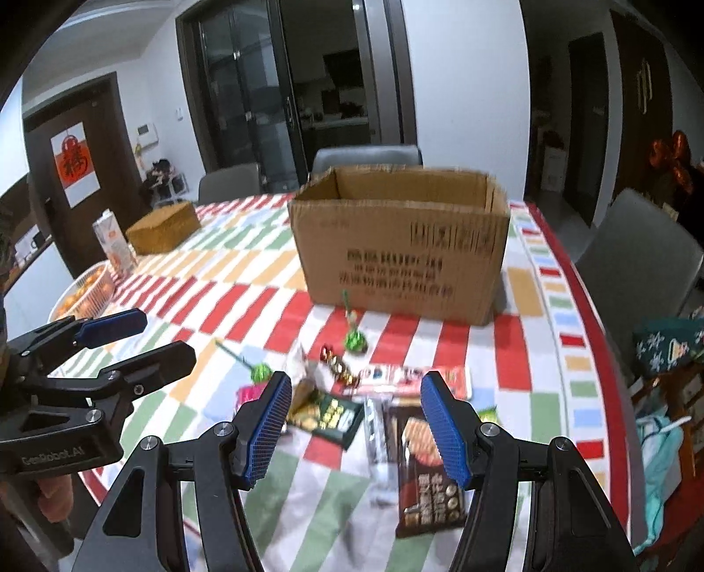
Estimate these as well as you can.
Which is nearer to us in this shot, the spot at pixel (301, 138) or the spot at pixel (345, 115)? Answer in JSON.
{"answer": "spot at pixel (301, 138)"}
Could you work out the distance between the spot at pixel (440, 144) and the spot at pixel (509, 313)? (Unit: centimeters) Round it. Answer in JSON.
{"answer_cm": 120}
Please give distance of the spot at pixel (420, 125) from the spot at pixel (301, 138). (Unit: centimeters) Round it. Answer in JSON.
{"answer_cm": 75}
Tell me the distance between the spot at pixel (345, 115) and the spot at pixel (500, 333). (Unit: centimeters) Round it. Answer in JSON.
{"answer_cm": 373}
I need to know: is the spot at pixel (509, 313) over 70 centimeters from the camera? Answer in JSON.
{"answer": false}
Looking at this photo, is the spot at pixel (420, 125) or the spot at pixel (500, 333) farther from where the picture was taken? Answer in JSON.
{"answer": "spot at pixel (420, 125)"}
